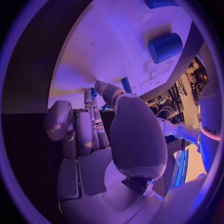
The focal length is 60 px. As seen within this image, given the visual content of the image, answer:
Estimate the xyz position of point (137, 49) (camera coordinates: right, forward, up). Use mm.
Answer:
(46, 80, 85)

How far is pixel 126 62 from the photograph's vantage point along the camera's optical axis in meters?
0.103

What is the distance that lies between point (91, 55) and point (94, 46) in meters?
0.013

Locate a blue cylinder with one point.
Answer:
(166,46)

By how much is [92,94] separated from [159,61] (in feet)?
0.440

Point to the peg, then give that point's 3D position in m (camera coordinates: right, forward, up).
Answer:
[126,84], at (0.035, 0.126, 0.047)

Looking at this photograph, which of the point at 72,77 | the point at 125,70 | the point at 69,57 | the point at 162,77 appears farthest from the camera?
the point at 162,77

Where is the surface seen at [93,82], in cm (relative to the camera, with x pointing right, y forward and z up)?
(-3.5, 12.5, 5.0)

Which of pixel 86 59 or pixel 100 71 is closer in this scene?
pixel 86 59

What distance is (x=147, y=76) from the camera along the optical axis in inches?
6.43

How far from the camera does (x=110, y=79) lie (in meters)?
0.137

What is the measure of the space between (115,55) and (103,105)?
0.690 feet

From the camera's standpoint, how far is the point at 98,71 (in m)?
0.103

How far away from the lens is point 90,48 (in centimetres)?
6.2

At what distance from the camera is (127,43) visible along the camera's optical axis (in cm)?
6.9

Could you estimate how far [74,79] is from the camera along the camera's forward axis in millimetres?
93

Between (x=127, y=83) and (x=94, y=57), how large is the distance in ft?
0.256

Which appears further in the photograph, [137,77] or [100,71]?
[137,77]

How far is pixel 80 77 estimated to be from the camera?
98mm
